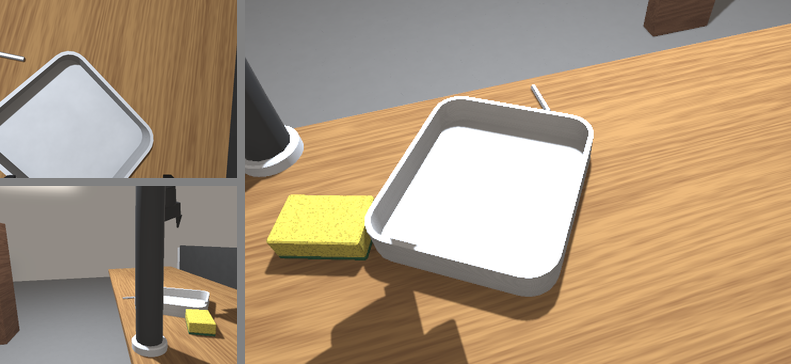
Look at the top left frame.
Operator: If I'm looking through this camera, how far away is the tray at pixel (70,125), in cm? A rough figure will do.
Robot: 39 centimetres
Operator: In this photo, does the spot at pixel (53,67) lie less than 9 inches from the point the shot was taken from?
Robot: no
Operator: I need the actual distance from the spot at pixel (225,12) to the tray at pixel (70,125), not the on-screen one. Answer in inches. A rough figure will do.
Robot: 21 inches
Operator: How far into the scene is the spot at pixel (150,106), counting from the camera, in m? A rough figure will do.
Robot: 0.45 metres
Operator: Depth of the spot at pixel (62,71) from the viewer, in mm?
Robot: 394 millimetres
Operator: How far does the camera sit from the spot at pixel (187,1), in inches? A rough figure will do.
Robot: 20 inches
